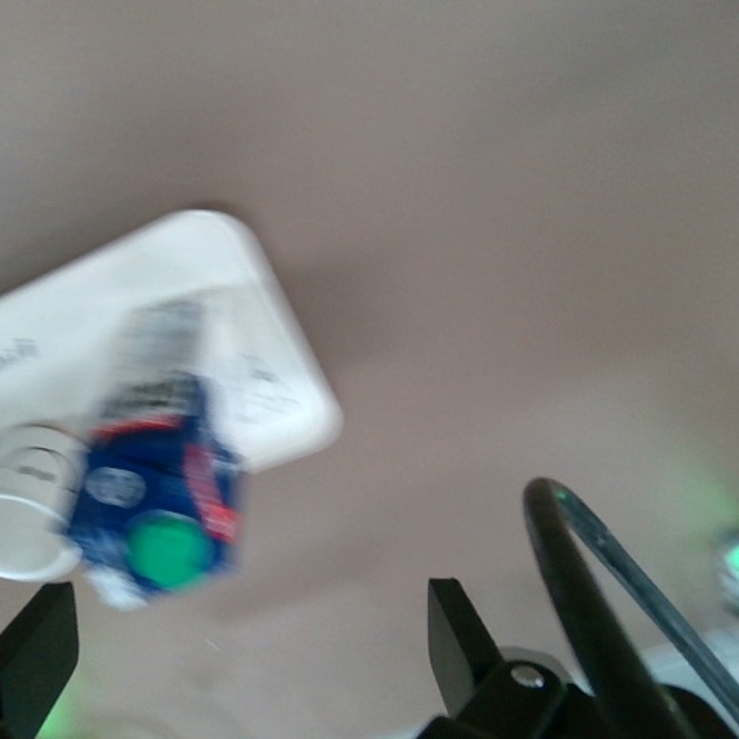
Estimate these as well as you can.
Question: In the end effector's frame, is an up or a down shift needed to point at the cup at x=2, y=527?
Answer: Go down.

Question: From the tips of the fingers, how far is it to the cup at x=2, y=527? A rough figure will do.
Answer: 38 cm in a straight line.

